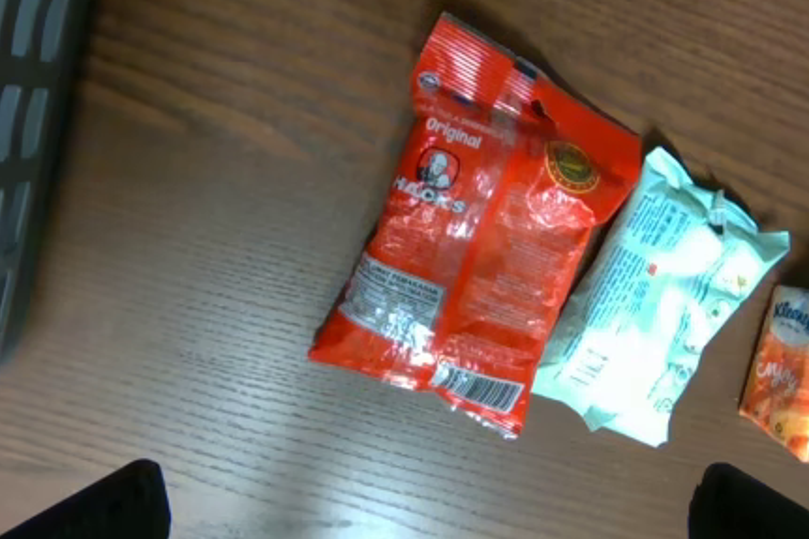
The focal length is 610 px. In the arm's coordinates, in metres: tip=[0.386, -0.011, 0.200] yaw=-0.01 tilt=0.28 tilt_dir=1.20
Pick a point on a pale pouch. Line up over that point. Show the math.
Pale pouch: at (686, 260)
Where the gripper would land: (380, 279)
Gap right in the image ≈ 0.142 m
Gap up in the image ≈ 0.007 m
Image right, in the arm's axes = (cos(yaw), sin(yaw)) = (cos(-0.01), sin(-0.01)) = (1.000, -0.010)
Image up, in the arm's axes = (-sin(yaw), cos(yaw)) = (0.010, 1.000)
Move = gap right × image right + gap up × image up = 0.142 × (1.000, -0.010) + 0.007 × (0.010, 1.000) = (0.142, 0.006) m
Target = tip + move = (0.386, -0.011) + (0.142, 0.006) = (0.528, -0.005) m
Distance to move = √(0.142² + 0.006²) = 0.142 m
Lined up before the move (within 0.02 m)? 0.142 ≥ 0.02, so no
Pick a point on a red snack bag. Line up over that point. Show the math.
Red snack bag: at (518, 169)
Where the gripper would land: (380, 279)
Gap right in the image ≈ 0.059 m
Gap up in the image ≈ 0.048 m
Image right, in the arm's axes = (cos(yaw), sin(yaw)) = (cos(-0.01), sin(-0.01)) = (1.000, -0.010)
Image up, in the arm's axes = (-sin(yaw), cos(yaw)) = (0.010, 1.000)
Move = gap right × image right + gap up × image up = 0.059 × (1.000, -0.010) + 0.048 × (0.010, 1.000) = (0.059, 0.047) m
Target = tip + move = (0.386, -0.011) + (0.059, 0.047) = (0.445, 0.036) m
Distance to move = √(0.059² + 0.047²) = 0.075 m
Lined up before the move (within 0.02 m)? 0.075 ≥ 0.02, so no
